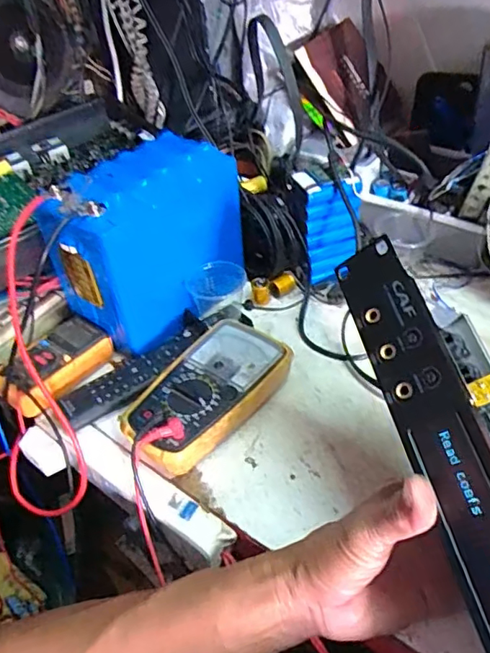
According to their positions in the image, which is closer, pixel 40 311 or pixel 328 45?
pixel 40 311

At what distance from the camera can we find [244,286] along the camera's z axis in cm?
61.1

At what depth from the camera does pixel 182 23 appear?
0.600 metres

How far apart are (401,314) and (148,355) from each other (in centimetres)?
29.8

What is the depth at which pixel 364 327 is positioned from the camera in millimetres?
340

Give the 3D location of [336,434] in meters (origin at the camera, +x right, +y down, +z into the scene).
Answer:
(0.084, 0.099, 0.480)

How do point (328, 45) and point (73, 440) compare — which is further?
point (328, 45)

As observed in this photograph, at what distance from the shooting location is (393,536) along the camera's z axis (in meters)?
0.297

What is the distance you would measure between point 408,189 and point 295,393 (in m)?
0.314

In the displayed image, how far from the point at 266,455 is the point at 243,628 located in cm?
14.6

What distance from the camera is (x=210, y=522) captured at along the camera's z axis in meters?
0.424

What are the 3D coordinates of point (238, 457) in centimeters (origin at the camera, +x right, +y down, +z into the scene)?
(-0.5, 11.6, 46.5)

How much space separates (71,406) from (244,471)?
17.5 cm

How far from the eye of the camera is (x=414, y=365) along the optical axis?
1.023ft

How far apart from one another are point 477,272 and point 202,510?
16.98 inches

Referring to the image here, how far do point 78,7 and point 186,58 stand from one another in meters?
0.197

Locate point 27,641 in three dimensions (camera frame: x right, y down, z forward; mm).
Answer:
(-155, 224, 372)

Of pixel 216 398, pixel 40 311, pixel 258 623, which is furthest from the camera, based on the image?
pixel 40 311

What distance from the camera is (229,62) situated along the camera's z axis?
0.731 m

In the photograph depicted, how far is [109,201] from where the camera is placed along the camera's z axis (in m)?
0.478

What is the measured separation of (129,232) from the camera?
1.610ft

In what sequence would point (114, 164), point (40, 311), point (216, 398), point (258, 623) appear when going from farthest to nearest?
point (40, 311)
point (114, 164)
point (216, 398)
point (258, 623)

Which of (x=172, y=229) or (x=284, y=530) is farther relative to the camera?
(x=172, y=229)
